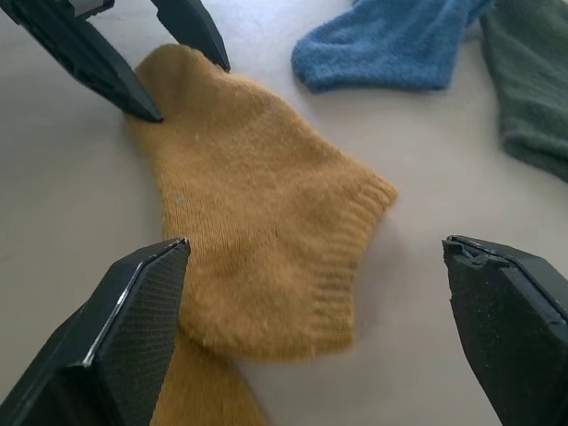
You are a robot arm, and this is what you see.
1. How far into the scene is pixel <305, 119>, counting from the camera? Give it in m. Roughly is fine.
0.19 meters
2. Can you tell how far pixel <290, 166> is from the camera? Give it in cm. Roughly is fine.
15 centimeters
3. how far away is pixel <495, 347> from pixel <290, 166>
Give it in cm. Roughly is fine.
10 centimeters
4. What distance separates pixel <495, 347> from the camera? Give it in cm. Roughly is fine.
7 centimeters
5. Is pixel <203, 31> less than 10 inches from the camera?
yes
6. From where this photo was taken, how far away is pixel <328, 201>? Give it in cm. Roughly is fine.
15 centimeters
